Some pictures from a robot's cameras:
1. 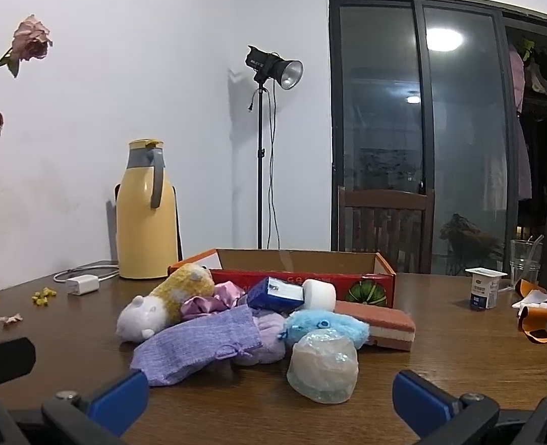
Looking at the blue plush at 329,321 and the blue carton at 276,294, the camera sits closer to the blue plush.
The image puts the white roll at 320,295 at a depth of 16.5 in.
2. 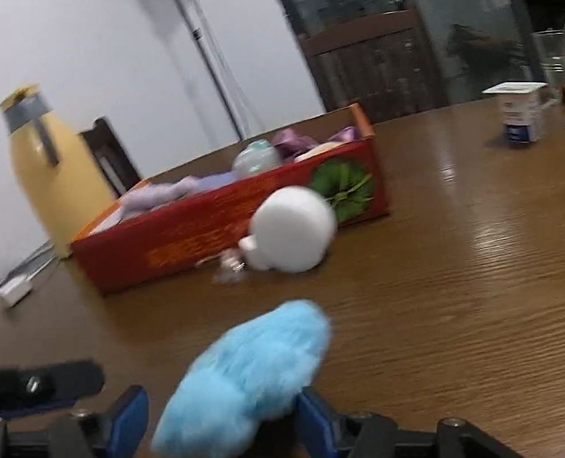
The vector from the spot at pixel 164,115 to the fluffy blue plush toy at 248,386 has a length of 70.8 in.
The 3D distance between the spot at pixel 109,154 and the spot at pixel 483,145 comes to 44.2 in.
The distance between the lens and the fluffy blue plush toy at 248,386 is 5.3 in.
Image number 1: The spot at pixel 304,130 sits 87.3 in from the camera.
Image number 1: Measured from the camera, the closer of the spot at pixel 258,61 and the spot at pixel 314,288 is the spot at pixel 314,288.
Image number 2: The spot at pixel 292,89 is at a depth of 78.1 in.
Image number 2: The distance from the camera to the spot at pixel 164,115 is 69.7 in.
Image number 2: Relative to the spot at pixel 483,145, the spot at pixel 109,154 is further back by 31.3 in.
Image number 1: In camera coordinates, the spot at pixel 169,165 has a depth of 60.8 in.
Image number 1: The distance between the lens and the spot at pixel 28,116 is 30.4 in.
